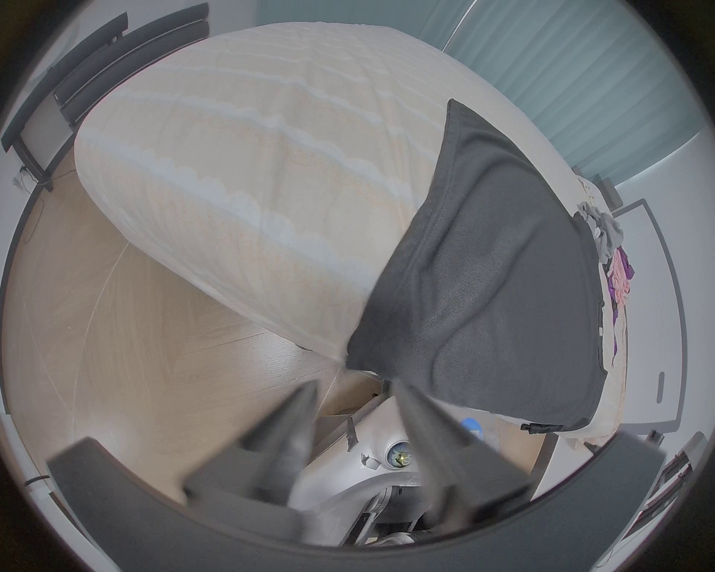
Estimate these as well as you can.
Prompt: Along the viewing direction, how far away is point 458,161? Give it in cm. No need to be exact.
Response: Approximately 16cm.

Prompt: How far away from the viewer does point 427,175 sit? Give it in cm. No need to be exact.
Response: Approximately 15cm.

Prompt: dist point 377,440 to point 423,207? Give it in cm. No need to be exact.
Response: Approximately 33cm.

